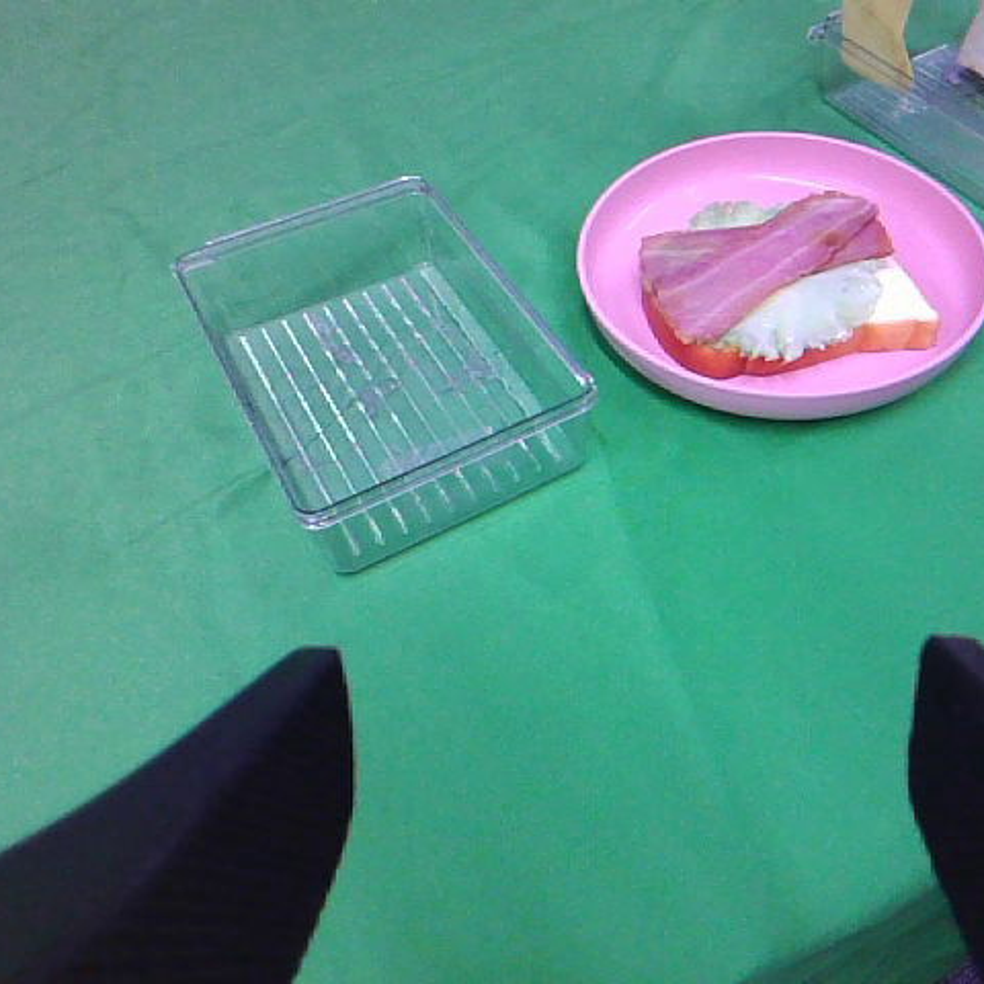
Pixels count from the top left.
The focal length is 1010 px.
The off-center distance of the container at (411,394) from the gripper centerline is 10.1cm left.
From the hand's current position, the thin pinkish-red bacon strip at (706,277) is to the right.
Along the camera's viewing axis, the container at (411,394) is 49.7cm out.
